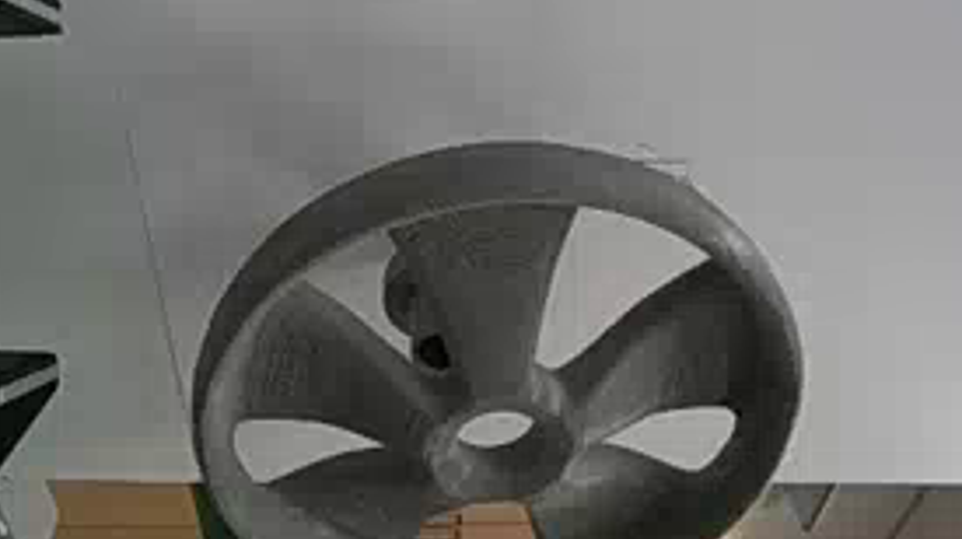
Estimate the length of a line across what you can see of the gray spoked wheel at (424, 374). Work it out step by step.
Real size ≈ 27.4 cm
Opposite edges: (197, 374), (799, 374)
Apparent size = 799 - 197 = 602 px
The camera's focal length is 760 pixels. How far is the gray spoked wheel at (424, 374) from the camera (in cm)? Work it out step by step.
Depth = focal length * real size / apparent size = 760 * 27.4 / 602 = 34.6 cm
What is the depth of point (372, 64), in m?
0.453
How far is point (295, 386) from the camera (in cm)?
37.1
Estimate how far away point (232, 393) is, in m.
0.355
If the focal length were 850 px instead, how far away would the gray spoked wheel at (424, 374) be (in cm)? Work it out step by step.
Depth = focal length * real size / apparent size = 850 * 27.4 / 602 = 38.7 cm
